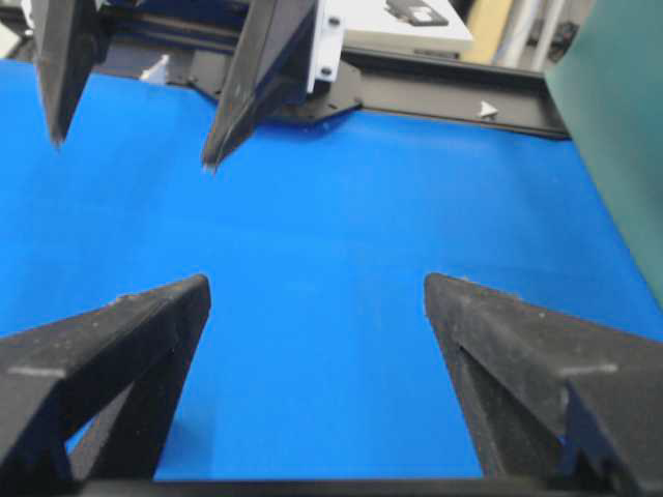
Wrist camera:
> Roughly how far is pixel (615, 210) from pixel (213, 89) in the actual scene? (in inches) Roughly is fine.
17 inches.
> What distance is pixel (183, 305) from the camera at? (in inches) Roughly is fine.
5 inches.
> Find out if pixel (609, 304) is farther than 30 inches from the camera
(yes/no)
No.
